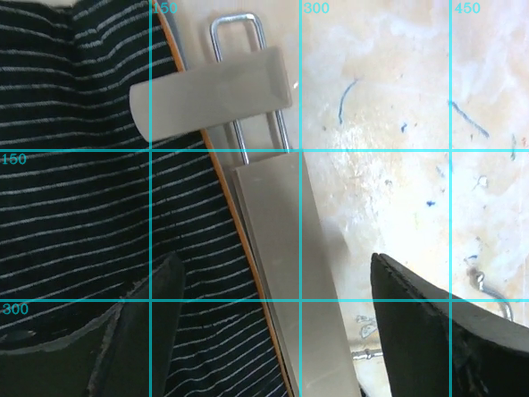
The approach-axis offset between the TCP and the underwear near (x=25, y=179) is 1.3 centimeters.
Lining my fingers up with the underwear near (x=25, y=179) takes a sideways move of 8.7 centimeters left.
